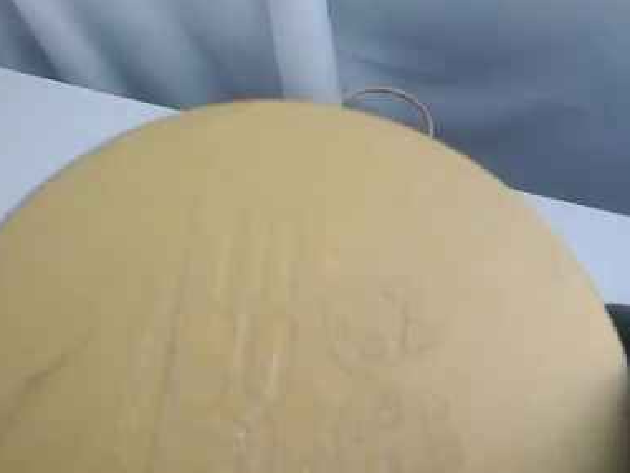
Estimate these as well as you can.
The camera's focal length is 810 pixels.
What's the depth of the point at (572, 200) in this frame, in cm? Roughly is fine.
96 centimeters.
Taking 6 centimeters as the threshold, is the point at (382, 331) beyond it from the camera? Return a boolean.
True
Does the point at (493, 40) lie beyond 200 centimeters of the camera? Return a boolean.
False
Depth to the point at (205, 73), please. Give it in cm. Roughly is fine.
99 centimeters.
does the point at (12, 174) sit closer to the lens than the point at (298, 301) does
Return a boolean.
False
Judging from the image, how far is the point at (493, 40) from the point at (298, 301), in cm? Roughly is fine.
78 centimeters.
